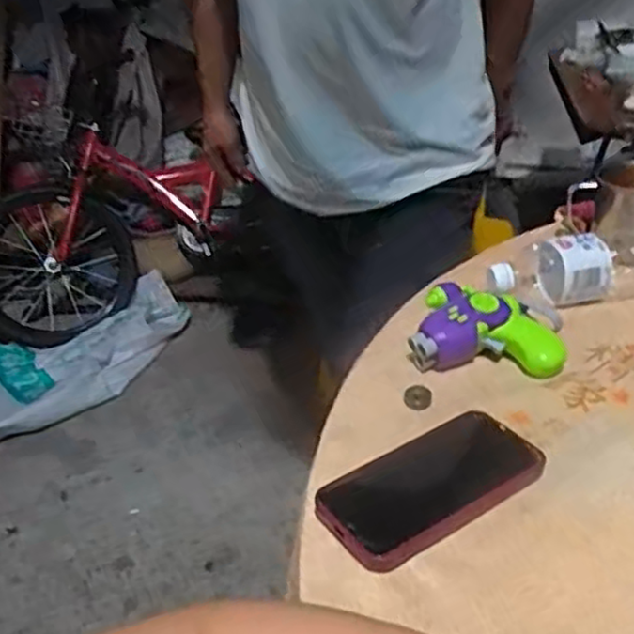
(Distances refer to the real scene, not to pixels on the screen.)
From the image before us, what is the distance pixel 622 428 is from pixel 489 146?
0.537 meters

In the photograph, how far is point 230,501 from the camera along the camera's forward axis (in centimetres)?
147.3

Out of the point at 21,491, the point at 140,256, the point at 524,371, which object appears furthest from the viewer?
the point at 140,256

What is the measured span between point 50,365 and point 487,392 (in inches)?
58.57

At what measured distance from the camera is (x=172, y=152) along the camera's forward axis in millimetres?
2122

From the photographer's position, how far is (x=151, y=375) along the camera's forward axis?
1.753m

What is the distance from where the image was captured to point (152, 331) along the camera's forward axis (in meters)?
1.875

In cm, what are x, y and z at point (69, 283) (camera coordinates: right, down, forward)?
(-66.9, -9.1, 189.6)

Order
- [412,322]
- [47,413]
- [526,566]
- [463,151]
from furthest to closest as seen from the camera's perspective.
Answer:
1. [47,413]
2. [463,151]
3. [412,322]
4. [526,566]

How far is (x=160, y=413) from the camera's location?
1.674 meters

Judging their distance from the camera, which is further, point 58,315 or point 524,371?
point 58,315

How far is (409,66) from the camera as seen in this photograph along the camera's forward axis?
94.7 centimetres

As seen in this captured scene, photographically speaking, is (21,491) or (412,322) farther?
(21,491)

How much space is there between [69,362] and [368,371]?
54.79 inches

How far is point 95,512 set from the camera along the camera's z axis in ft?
4.718

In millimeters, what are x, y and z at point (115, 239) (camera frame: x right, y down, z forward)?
(-566, -218, 1966)

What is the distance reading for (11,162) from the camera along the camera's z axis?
192.4 cm

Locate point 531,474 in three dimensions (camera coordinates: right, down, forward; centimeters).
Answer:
(15.0, 11.1, 48.9)

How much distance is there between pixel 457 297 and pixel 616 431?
7.15 inches

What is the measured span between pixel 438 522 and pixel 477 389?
0.164 meters

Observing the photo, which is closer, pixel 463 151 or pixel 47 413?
pixel 463 151

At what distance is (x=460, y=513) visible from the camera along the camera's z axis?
46.2cm

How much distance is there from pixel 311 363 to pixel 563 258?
1085 mm
